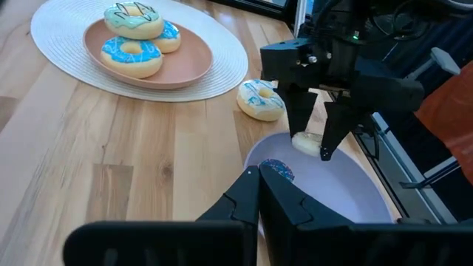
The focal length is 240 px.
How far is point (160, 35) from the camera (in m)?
0.39
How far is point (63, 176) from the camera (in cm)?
23.3
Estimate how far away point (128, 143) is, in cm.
28.1
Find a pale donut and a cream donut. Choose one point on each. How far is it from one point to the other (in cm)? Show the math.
Pale donut: pixel (260, 102), depth ≈ 36.7 cm
Cream donut: pixel (134, 21), depth ≈ 34.2 cm
Offset across the image ≈ 21.7 cm
Depth offset = 36.7 − 34.2 = 2.5 cm
Distance = √(offset across the image² + depth offset²) = √(21.7² + 2.5²) = 21.8 cm
